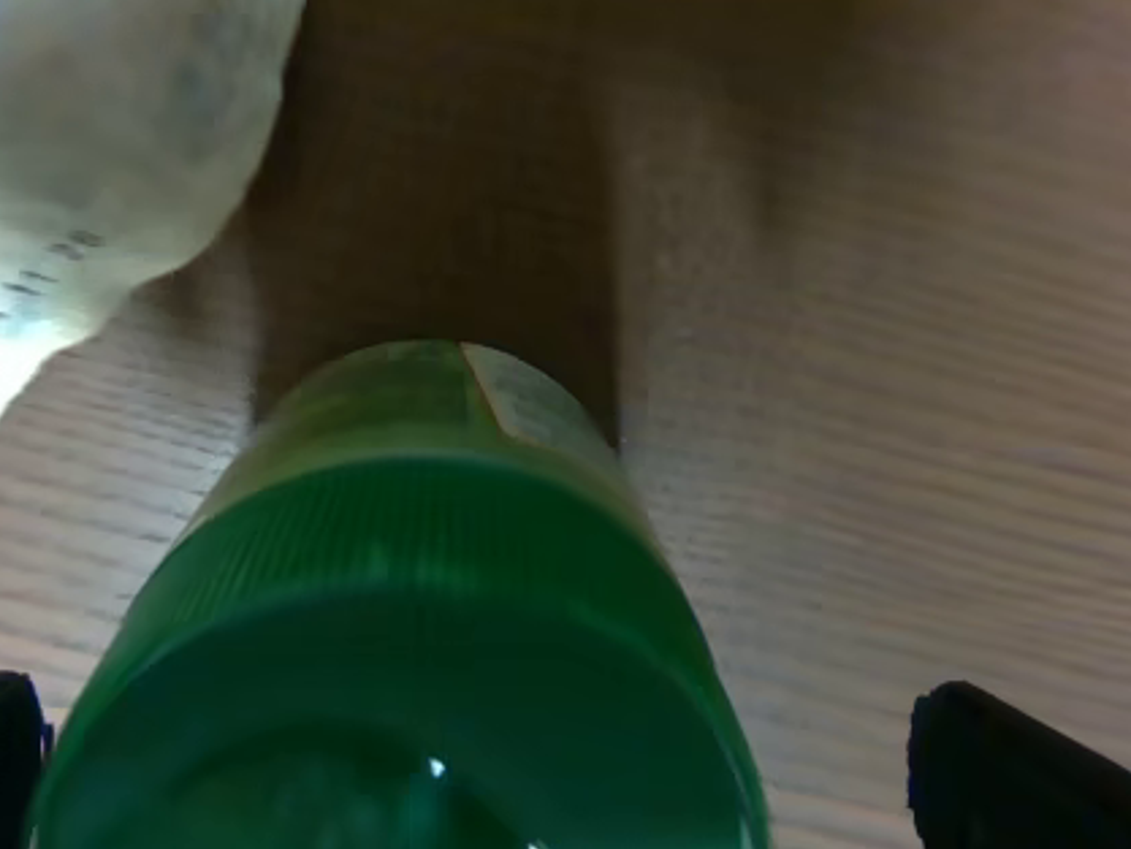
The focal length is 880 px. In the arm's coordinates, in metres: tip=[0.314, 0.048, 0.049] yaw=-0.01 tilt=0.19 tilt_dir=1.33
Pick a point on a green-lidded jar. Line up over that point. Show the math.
Green-lidded jar: at (405, 714)
Where the gripper would land: (470, 728)
Offset right in the picture ≈ -0.006 m
Offset up in the picture ≈ 0.015 m
Picture right, in the arm's axes = (cos(yaw), sin(yaw)) = (cos(-0.01), sin(-0.01)) = (1.000, -0.010)
Picture up, in the arm's axes = (-sin(yaw), cos(yaw)) = (0.010, 1.000)
Move = offset right × picture right + offset up × picture up = -0.006 × (1.000, -0.010) + 0.015 × (0.010, 1.000) = (-0.006, 0.015) m
Goal = tip + move = (0.314, 0.048) + (-0.006, 0.015) = (0.308, 0.063) m
Distance to move = √((-0.006)² + 0.015²) = 0.016 m
Lined up to begin with (within 0.02 m)? 0.016 < 0.02, so yes
